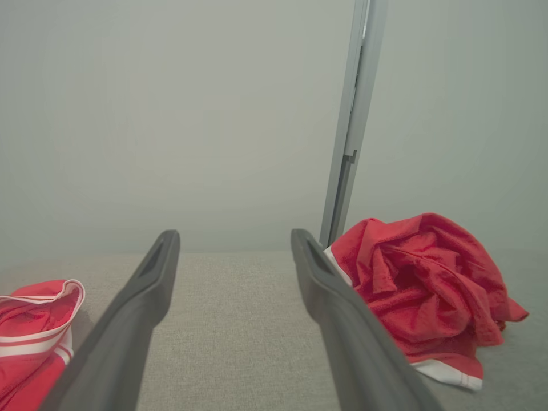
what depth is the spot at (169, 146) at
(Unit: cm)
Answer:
62.5 centimetres.
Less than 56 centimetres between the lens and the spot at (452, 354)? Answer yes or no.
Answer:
Yes.
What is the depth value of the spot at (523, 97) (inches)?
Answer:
30.8 inches.
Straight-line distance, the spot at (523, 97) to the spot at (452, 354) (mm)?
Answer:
821 millimetres.
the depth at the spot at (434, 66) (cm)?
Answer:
71.0 centimetres.
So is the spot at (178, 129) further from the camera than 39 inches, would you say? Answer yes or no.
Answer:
No.
